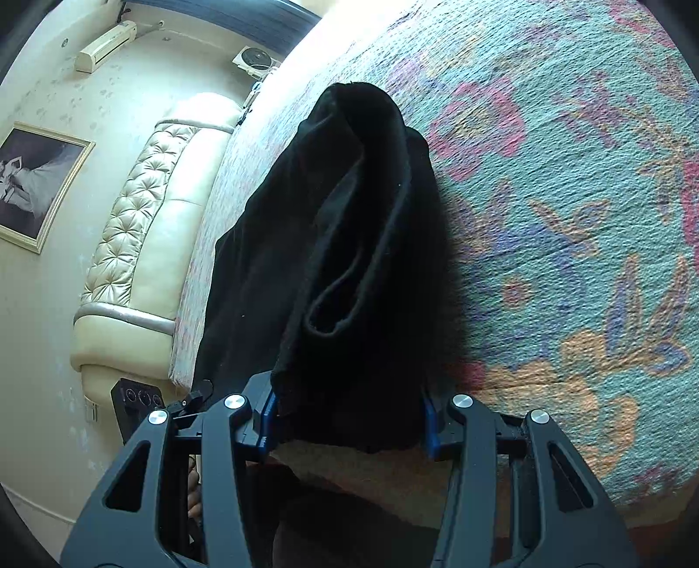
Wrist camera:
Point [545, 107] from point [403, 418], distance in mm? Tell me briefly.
They're about 170 mm apart.
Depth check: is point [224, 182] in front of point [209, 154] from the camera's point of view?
Yes
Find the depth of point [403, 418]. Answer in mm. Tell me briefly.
Around 100 mm.
